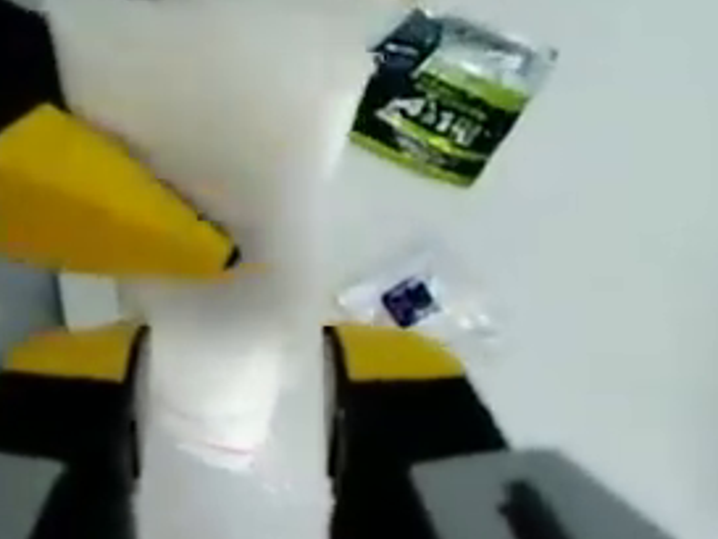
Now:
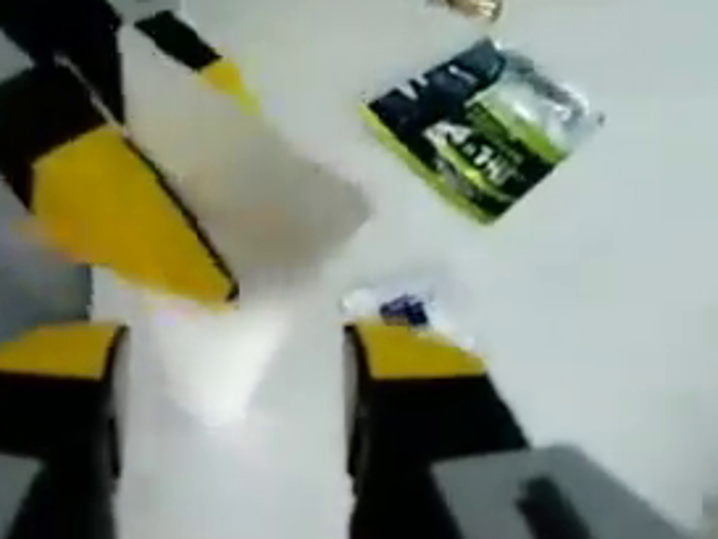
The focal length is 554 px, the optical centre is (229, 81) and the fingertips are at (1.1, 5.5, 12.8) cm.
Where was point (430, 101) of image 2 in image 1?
[375, 82]
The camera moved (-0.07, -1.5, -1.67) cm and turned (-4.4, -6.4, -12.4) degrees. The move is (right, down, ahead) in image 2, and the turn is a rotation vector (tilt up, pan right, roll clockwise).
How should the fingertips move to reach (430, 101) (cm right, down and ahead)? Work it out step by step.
In image 1: (375, 82)
Lens distortion: small
With the camera's turn undone = (375, 82) rotated by (4.4, 6.4, 12.4) degrees = (444, 78)
Shift in y = 78 - 101 = -23 px
Pixels from centre = 78 - 81 = -3 px
Depth = (focal length · move down - pixels from centre · move ahead) / shift = (554 · (-1.5) - (-3) · (-1.67)) / (-23) = (-831 - 5.01) / (-23) = -836.01 / (-23) = 36.3 cm
Right of the camera ≈ 13.8 cm
Down from the camera ≈ 1.4 cm
From the fingertips = (right, down, depth) - fingertips = (13.8, 1.4, 36.3) - (1.1, 5.5, 12.8) = (12.7, -4.1, 23.5) cm
Between the fingers? no
